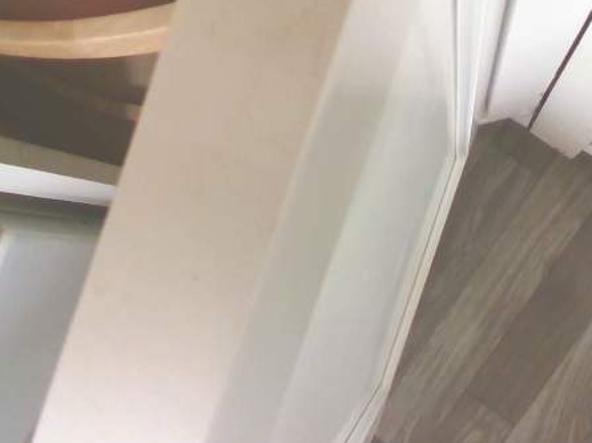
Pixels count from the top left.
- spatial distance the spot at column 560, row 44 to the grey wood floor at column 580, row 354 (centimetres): 42.6
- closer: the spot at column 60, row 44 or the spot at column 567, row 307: spot at column 60, row 44
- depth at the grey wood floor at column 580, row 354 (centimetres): 83.2
